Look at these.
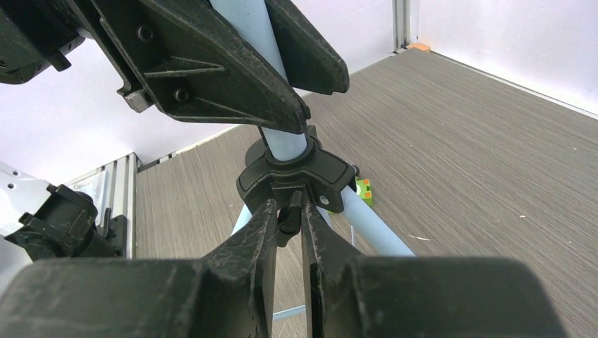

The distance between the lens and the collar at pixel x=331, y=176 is 14.4 cm.
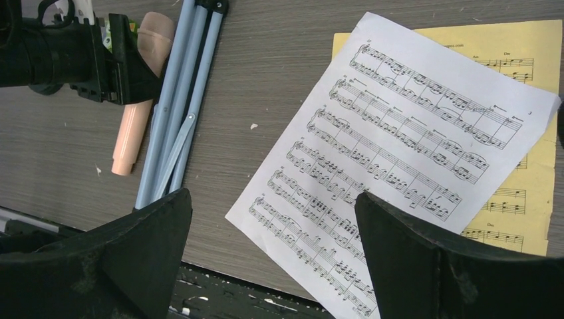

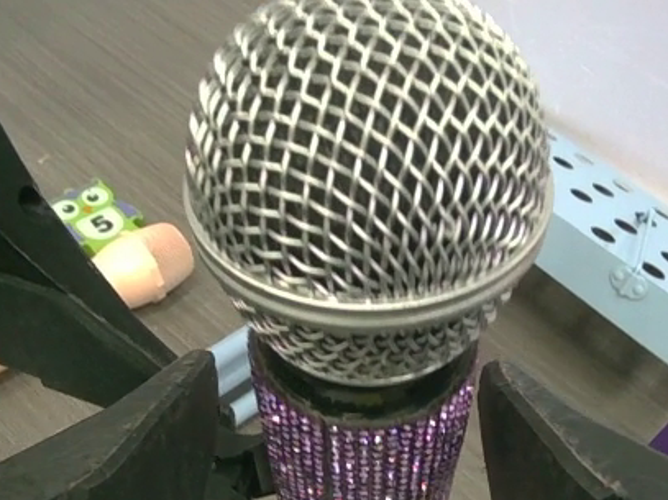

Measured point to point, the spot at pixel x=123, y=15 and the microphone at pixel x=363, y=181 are 68.0 cm apart.
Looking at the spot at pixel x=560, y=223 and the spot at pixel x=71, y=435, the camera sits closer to the spot at pixel x=71, y=435.
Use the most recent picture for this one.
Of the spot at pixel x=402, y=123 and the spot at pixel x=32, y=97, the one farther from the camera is the spot at pixel x=32, y=97.
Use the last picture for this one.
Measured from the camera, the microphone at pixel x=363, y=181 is 8.1 cm away.
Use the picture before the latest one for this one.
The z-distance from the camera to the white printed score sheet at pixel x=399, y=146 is 30.1 cm.
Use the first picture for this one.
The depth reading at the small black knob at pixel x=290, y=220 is 14.2 cm.
